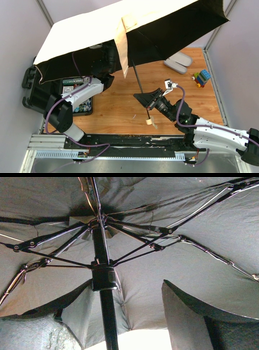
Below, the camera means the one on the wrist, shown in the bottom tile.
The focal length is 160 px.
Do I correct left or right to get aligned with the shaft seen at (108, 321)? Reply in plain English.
The side of the gripper that the shaft seen at (108, 321) is on is the left.
